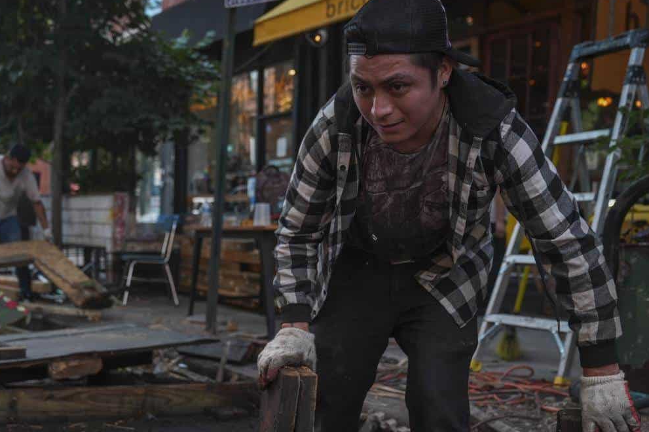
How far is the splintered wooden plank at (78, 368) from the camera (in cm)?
456.2
